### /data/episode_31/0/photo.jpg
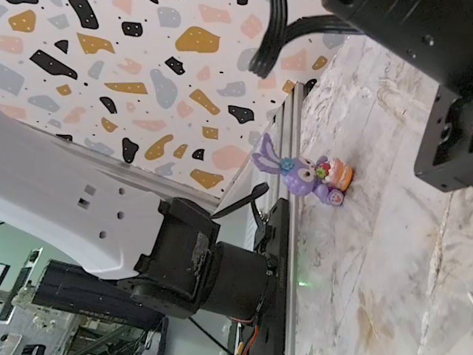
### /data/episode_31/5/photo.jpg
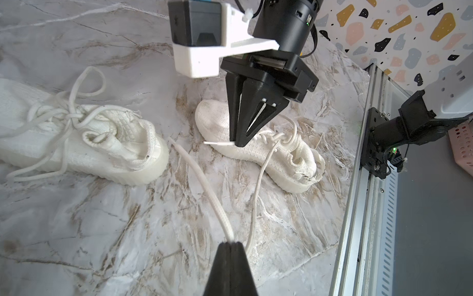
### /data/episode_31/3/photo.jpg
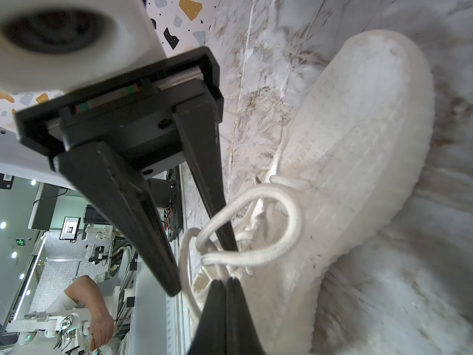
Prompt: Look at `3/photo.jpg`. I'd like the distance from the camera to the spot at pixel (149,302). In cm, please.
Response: 52.5

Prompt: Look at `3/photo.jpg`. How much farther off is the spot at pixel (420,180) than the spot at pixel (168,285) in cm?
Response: 2.5

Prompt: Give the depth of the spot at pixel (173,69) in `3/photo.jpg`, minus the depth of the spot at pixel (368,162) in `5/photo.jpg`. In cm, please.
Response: -32.7

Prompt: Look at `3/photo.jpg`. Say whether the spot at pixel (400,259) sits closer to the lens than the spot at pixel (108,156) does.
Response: No

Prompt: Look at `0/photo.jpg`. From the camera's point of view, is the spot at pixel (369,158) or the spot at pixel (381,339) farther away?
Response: spot at pixel (369,158)

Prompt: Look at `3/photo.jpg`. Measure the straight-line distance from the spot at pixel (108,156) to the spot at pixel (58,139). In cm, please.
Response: 3.1

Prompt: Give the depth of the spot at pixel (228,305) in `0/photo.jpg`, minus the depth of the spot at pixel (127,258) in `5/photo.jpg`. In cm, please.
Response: 25.6

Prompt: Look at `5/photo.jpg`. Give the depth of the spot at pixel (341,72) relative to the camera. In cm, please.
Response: 54.7

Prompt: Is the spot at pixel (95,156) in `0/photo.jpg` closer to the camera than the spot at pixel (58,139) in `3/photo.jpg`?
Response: No

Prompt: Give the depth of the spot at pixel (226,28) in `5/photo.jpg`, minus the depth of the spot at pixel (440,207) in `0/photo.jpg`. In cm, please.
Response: -15.2

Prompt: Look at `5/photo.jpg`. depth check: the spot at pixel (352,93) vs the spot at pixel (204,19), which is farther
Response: spot at pixel (352,93)

